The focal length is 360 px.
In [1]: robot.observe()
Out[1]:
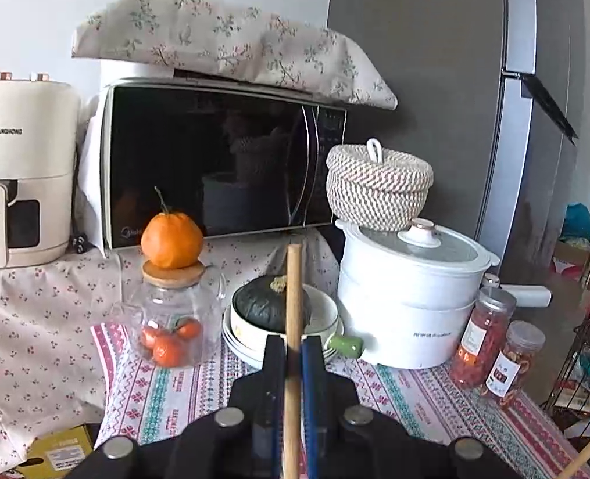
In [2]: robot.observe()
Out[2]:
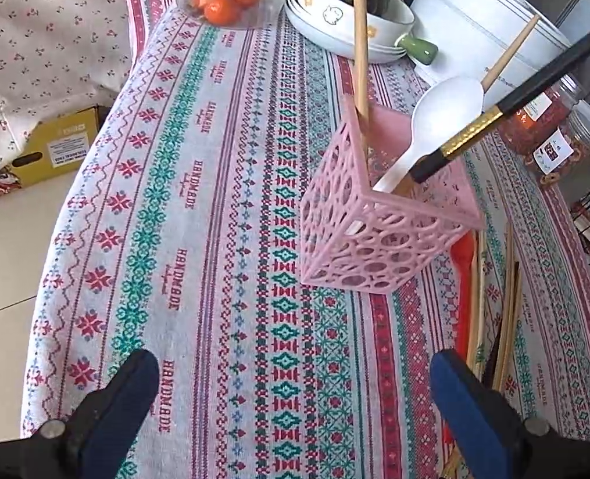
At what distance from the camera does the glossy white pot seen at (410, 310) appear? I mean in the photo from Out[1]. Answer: That's 17.2 inches.
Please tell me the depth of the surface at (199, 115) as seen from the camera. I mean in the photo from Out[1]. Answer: Around 19.4 inches.
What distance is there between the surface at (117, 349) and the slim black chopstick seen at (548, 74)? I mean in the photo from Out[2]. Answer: I get 10.2 inches.
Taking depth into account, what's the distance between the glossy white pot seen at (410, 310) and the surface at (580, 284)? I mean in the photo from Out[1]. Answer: About 94.8 inches apart.
